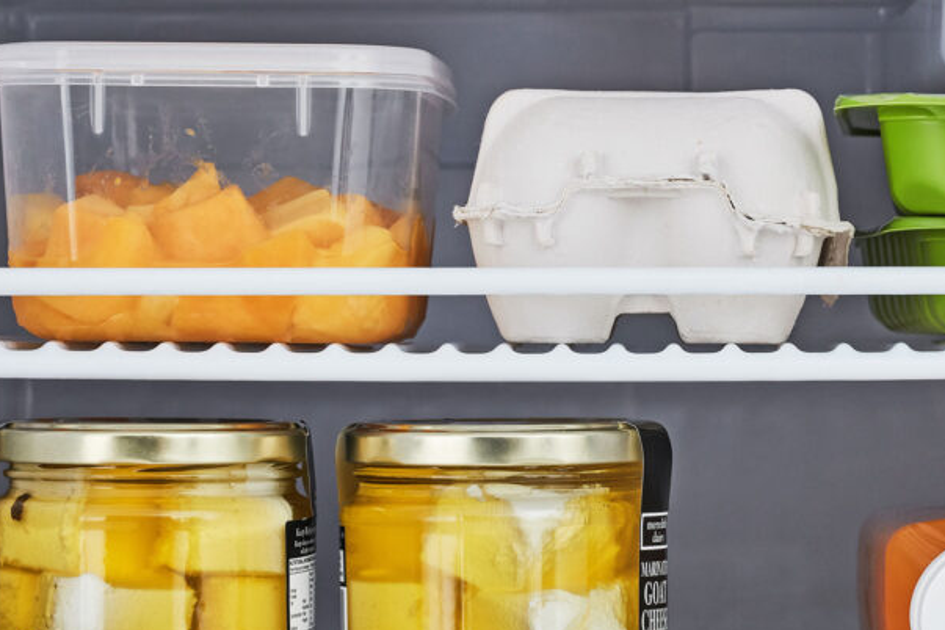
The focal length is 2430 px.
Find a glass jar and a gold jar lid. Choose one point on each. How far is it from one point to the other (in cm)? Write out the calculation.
Glass jar: pixel (503, 555), depth ≈ 69.4 cm
Gold jar lid: pixel (149, 441), depth ≈ 68.9 cm
Gap across the image ≈ 10.5 cm
Depth gap = 69.4 − 68.9 = 0.5 cm
Distance = √(gap across the image² + depth gap²) = √(10.5² + 0.5²) = 10.5 cm
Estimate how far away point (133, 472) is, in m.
0.692
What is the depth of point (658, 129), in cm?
72.6
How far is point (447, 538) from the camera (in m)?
0.695
